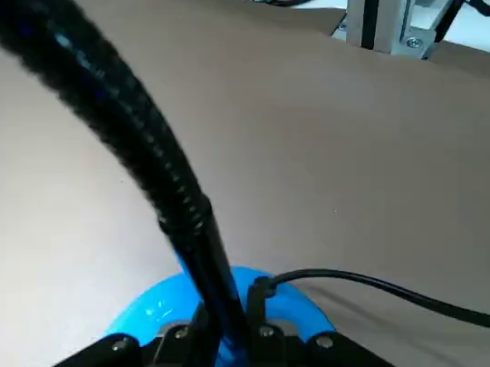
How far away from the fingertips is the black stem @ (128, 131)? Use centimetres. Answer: 11.8 cm.
